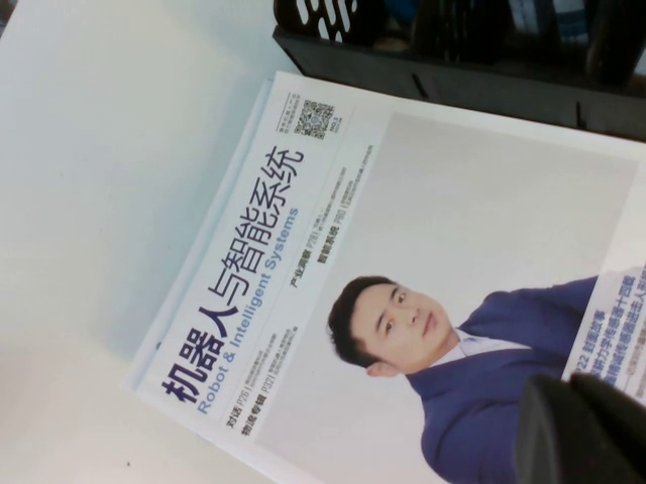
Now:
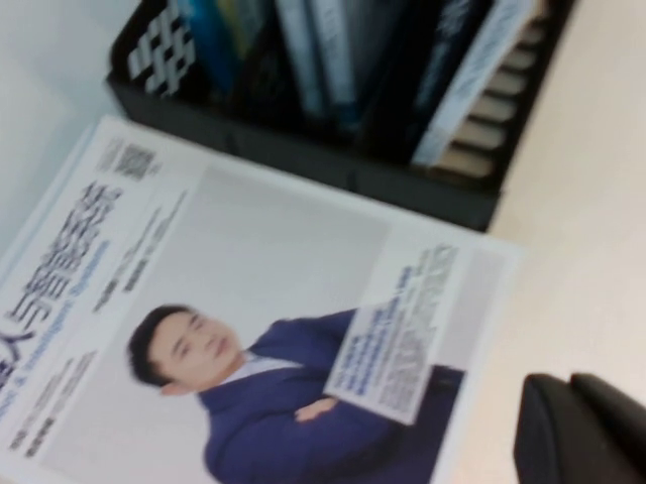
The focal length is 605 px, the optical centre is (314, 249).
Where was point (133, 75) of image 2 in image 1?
[304, 20]
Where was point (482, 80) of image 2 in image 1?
out of view
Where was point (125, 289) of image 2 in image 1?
[319, 260]
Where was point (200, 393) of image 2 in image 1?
[409, 376]
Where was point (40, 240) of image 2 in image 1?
[232, 211]
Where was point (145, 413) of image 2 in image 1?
[354, 395]
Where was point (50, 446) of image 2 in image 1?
[264, 424]
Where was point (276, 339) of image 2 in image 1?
[493, 315]
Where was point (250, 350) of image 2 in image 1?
[462, 328]
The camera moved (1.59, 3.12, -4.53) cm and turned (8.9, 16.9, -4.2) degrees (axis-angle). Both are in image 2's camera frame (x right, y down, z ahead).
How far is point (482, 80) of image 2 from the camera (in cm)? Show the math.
Same point in image 1: out of view, so can't triangulate
Depth ≈ 27.5 cm
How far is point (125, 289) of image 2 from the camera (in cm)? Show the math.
Same point in image 1: (319, 260)
Lens distortion: small
Corrected for the turn = (319, 260) rotated by (-8.9, -16.9, 4.2) degrees = (130, 352)
Disparity in y = 352 − 289 = 63 px
Pixels from centre = 352 − 249 = 103 px
Depth = (focal length × move down − pixels from centre × move ahead) ÷ disparity = (605 × 3.12 − 103 × (-4.53)) ÷ 63 = (1887.6 − (-466.59)) ÷ 63 = 2354.19 ÷ 63 = 37.4 cm
